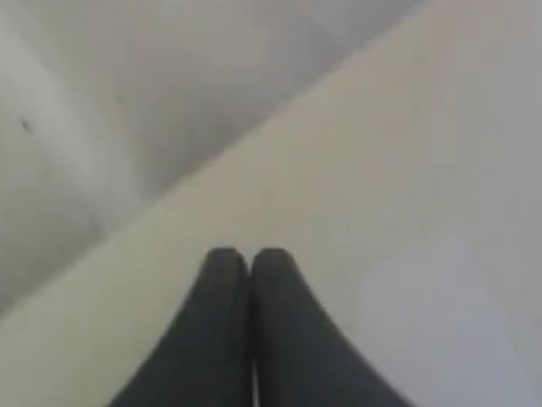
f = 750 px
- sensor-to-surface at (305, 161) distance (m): 0.63
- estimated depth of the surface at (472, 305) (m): 0.43
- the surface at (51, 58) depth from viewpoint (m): 0.81
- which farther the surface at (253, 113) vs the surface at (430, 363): surface at (253, 113)
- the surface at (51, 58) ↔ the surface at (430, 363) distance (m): 0.56
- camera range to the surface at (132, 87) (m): 0.83
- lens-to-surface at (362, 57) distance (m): 0.68
